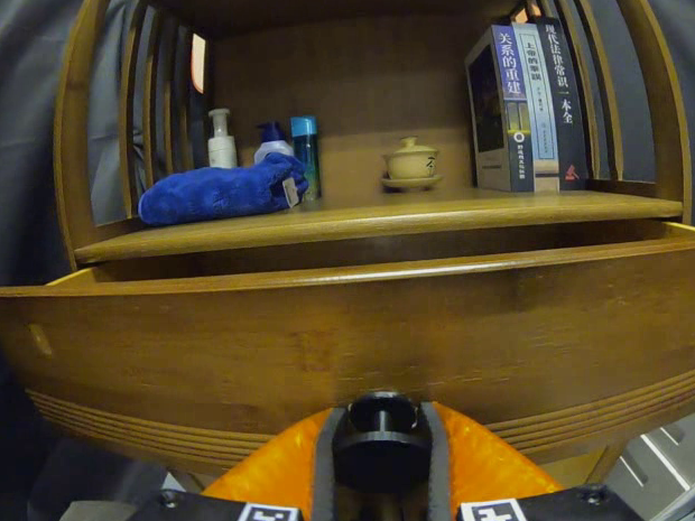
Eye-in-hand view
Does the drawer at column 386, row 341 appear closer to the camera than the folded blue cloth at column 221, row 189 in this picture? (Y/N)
Y.
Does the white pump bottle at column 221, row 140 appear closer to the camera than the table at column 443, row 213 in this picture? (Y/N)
N.
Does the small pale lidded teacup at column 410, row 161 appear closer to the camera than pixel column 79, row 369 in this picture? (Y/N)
N.
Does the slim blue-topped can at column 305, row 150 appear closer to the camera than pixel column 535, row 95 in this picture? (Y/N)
N.
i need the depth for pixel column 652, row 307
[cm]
12.4 cm.
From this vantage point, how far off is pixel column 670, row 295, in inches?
4.8 in.
